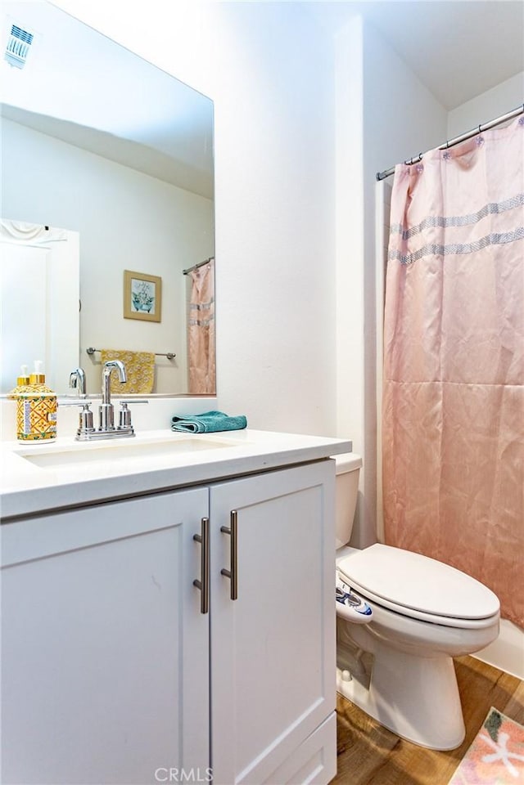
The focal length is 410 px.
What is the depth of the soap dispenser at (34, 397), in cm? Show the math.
Edge pixels: (36, 361), (47, 442)
Actual size ≈ 18.4 cm
Apparent size = sqrt((47 - 36)^2 + (442 - 361)^2) = 82 px
Distance = focal length * actual size / apparent size = 410 * 18.4 / 82 = 92.0 cm
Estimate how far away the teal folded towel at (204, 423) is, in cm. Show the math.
Edge pixels: (171, 425), (247, 419)
Actual size ≈ 22.1 cm
Apparent size = sqrt((247 - 171)^2 + (425 - 419)^2) = 76 px
Distance = focal length * actual size / apparent size = 410 * 22.1 / 76 = 119.2 cm
